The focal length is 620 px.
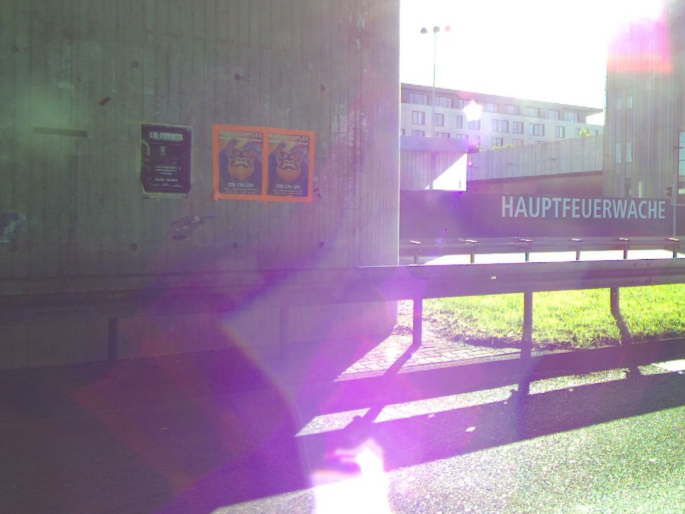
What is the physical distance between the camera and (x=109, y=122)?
18.1 feet

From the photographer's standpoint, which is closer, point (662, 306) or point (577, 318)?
point (577, 318)

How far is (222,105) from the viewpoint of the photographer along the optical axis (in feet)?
19.1

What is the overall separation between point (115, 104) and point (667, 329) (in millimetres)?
5725

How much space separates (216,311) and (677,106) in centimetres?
5146

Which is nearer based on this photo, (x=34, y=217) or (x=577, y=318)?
(x=34, y=217)

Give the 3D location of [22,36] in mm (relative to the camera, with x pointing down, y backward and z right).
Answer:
(-1671, -5232, -2446)

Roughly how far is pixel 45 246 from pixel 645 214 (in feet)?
117

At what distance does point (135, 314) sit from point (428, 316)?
3.09m

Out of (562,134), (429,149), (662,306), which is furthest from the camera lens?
(562,134)

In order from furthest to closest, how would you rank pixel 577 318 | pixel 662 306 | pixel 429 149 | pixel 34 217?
1. pixel 429 149
2. pixel 662 306
3. pixel 577 318
4. pixel 34 217

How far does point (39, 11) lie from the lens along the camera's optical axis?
5232mm

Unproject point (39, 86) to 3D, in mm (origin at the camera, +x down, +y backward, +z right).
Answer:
(-1313, -5330, -2359)

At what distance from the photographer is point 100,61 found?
5.48m

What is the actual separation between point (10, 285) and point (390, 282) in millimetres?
2788

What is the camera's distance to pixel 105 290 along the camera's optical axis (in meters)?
4.84

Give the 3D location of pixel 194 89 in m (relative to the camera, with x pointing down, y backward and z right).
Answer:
(-1.44, -5.73, -1.29)

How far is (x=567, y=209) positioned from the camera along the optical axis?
106ft

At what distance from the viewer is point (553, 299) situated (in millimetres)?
7724

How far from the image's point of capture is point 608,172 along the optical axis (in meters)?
54.4

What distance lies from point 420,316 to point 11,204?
4187 millimetres

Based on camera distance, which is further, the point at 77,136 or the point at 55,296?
the point at 77,136

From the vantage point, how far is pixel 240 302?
517 cm
